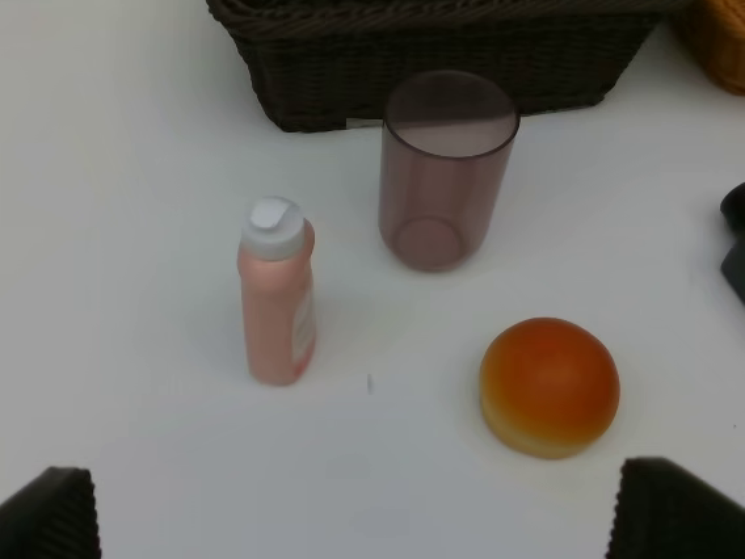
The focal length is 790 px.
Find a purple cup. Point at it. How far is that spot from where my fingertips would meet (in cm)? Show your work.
Where the fingertips would meet: pixel (353, 489), depth ≈ 12.4 cm
Purple cup: pixel (445, 173), depth ≈ 38.7 cm
Forward = object depth - fingertip depth = 38.7 - 12.4 = 26.3 cm
Right of the fingertips ≈ 5.2 cm
Down from the fingertips ≈ -8.9 cm
Distance = sqrt(forward^2 + right^2 + down^2) = sqrt(26.3^2 + 5.2^2 + (-8.9)^2) = 28.2 cm
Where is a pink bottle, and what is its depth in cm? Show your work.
Pixel: (277, 297)
Edges: (242, 291), (313, 290)
Size in the image = sqrt((313 - 242)^2 + (291 - 290)^2) = 71 px
Real size ≈ 3.4 cm
Depth = focal length * real size / size in the image = 790 * 3.4 / 71 = 37.8 cm
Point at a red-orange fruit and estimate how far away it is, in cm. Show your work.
Pixel: (550, 386)
Edges: (479, 388), (619, 388)
Size in the image = 619 - 479 = 140 px
Real size ≈ 6.5 cm
Depth = focal length * real size / size in the image = 790 * 6.5 / 140 = 36.7 cm
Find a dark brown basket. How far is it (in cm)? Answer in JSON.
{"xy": [429, 54], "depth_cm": 48.4}
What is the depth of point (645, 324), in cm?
44.8
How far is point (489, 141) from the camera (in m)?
0.402
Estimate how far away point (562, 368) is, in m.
0.371
